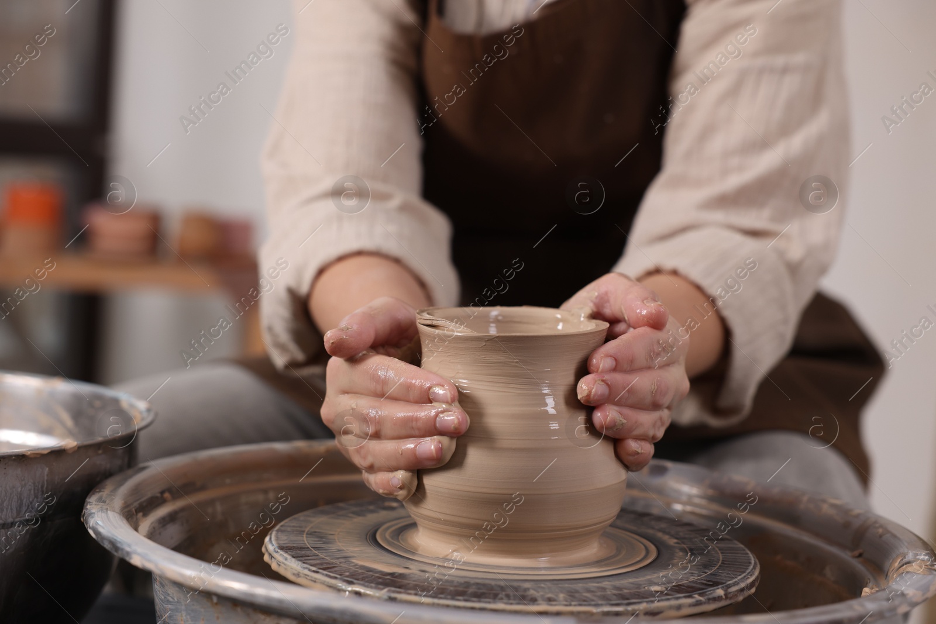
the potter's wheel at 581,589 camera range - 0.69 m.
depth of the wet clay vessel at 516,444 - 0.73 m.
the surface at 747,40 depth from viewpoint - 1.01 m.
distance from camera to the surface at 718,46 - 1.03 m.
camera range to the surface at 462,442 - 0.73 m.
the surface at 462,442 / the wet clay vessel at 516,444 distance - 0.03 m.
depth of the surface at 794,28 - 1.00 m.
